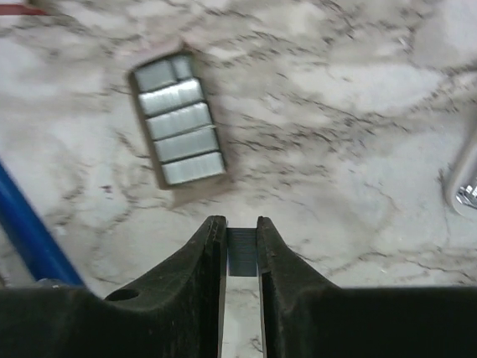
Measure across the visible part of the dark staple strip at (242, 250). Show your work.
Physical size ≈ 2.0 cm
Edge pixels: (242, 228), (242, 276)
Apparent size = 276 − 228 = 48 px
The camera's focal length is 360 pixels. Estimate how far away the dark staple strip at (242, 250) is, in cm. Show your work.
Depth = focal length × physical size ÷ apparent size = 360 × 2.0 ÷ 48 = 15.0 cm
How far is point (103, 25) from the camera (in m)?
0.203
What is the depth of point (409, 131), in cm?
19.2
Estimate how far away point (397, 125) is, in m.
0.192
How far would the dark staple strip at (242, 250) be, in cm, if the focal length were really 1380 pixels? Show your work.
Depth = focal length × physical size ÷ apparent size = 1380 × 2.0 ÷ 48 = 57.5 cm
